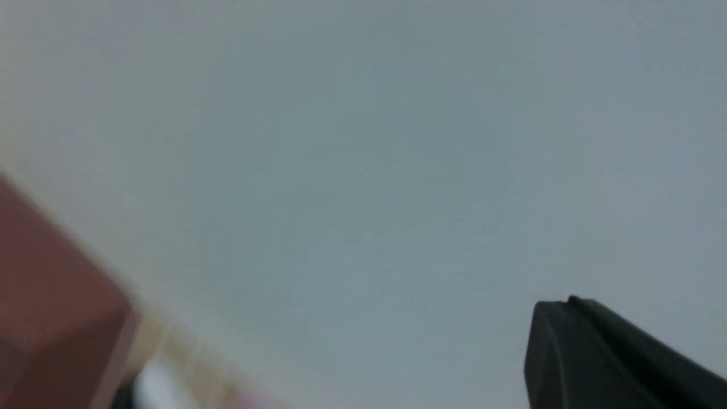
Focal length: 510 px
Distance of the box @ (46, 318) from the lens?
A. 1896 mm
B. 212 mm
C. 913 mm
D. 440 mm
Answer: D.
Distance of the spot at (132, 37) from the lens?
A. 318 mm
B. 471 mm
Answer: B.
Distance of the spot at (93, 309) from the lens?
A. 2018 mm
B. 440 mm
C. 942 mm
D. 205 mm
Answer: B.
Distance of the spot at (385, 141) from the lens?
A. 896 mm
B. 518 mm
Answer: B.
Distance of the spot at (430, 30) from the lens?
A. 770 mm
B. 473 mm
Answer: B.
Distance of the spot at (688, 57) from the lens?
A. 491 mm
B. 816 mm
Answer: A.
